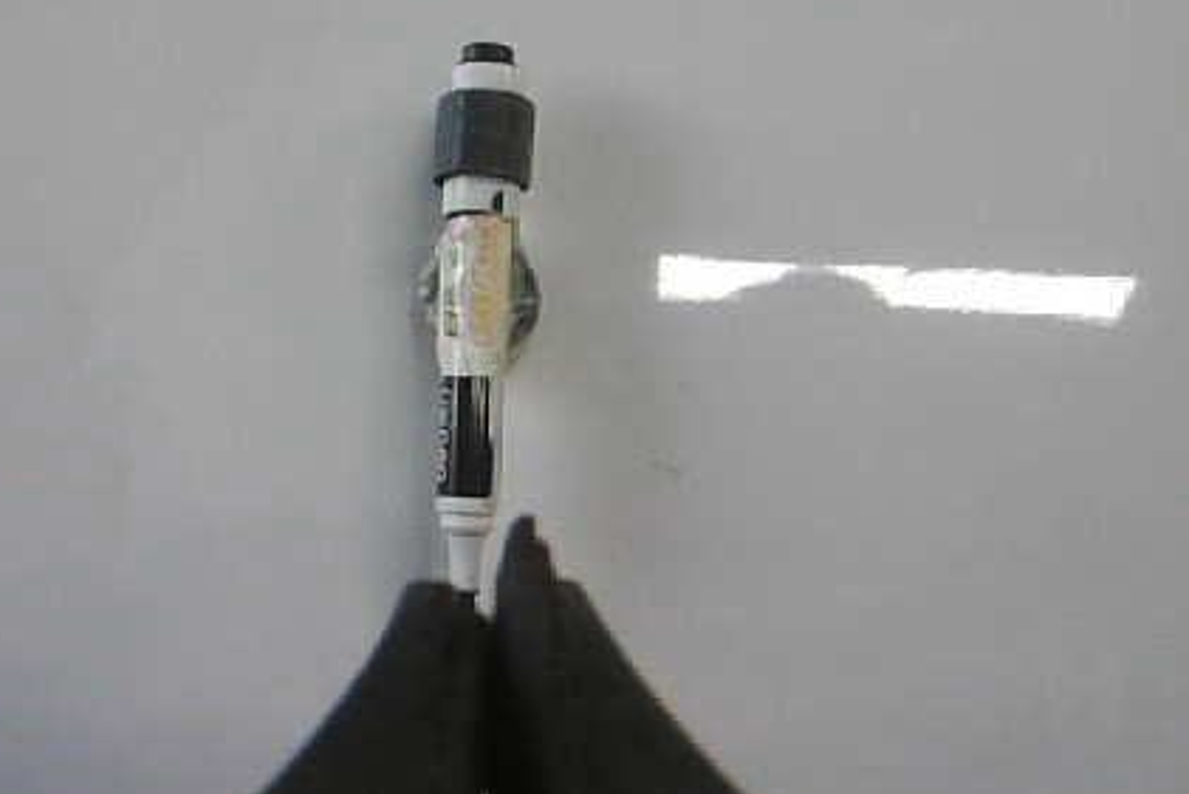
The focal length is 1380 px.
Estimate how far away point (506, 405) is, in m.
0.35
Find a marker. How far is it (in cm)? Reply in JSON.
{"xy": [481, 298], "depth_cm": 32.8}
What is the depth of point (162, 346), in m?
0.35
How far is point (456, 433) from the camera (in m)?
0.33
